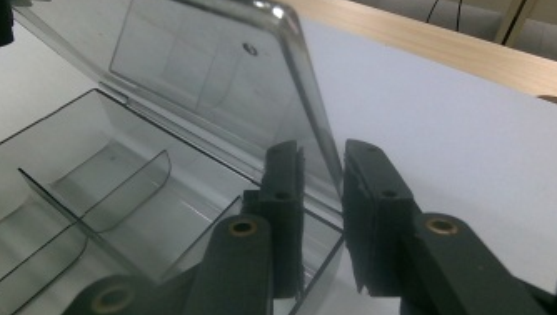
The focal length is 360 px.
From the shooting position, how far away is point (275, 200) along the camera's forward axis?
0.08 m

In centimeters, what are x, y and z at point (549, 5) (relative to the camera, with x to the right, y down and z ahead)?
(86.6, -48.5, 111.2)

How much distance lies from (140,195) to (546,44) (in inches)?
57.93

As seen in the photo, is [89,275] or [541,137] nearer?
[89,275]

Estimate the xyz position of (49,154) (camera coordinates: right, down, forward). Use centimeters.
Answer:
(-14.0, -0.2, 22.4)

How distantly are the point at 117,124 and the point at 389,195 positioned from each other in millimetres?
212

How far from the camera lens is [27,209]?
8.80 inches

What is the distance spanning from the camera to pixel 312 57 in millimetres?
321

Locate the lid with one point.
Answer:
[309, 95]

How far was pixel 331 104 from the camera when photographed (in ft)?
0.92

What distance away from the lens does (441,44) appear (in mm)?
368

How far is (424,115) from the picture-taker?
26.7 cm

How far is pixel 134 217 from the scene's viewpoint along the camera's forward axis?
8.52 inches

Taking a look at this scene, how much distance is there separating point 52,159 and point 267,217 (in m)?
0.20

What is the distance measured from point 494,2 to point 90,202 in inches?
54.99

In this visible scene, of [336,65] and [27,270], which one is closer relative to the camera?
[27,270]

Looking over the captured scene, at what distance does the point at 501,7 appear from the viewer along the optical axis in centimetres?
118.7

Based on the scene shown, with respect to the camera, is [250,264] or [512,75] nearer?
[250,264]
